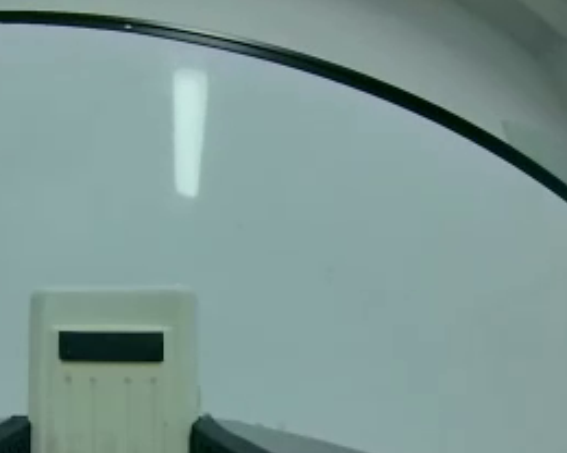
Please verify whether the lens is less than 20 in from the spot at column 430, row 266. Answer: Yep
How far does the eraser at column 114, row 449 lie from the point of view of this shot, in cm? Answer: 7.9 cm
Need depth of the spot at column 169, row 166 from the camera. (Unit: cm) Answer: 17.2 cm
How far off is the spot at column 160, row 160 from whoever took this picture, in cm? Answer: 17.2 cm
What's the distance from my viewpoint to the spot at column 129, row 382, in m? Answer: 0.087 m
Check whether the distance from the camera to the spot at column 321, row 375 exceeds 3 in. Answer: Yep
